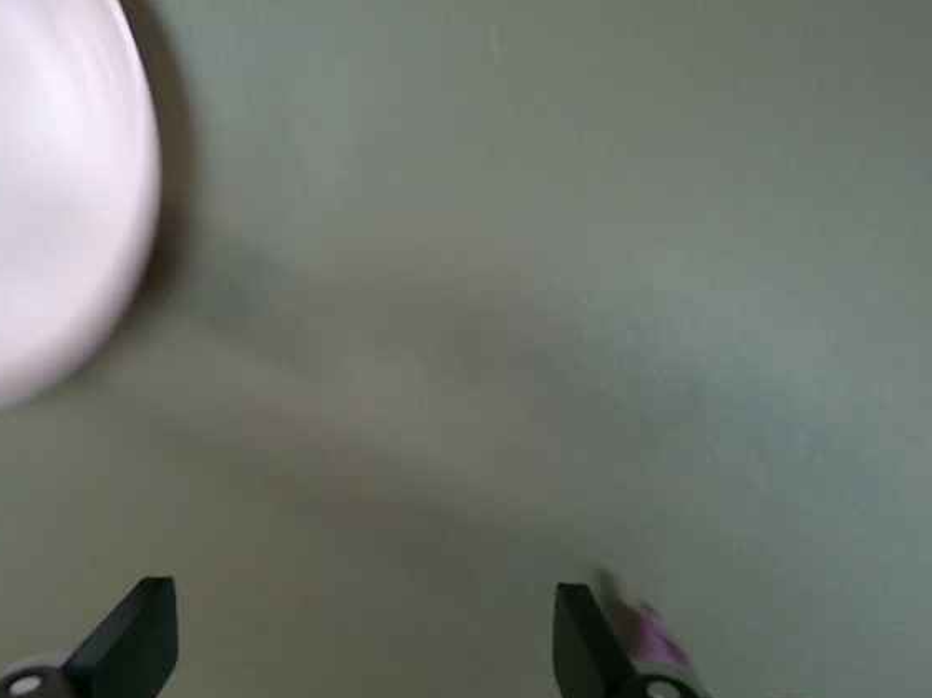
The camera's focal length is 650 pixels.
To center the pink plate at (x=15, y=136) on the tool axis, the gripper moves 13.3 cm left and 14.4 cm up.
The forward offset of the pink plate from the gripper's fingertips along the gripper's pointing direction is 8.2 cm.
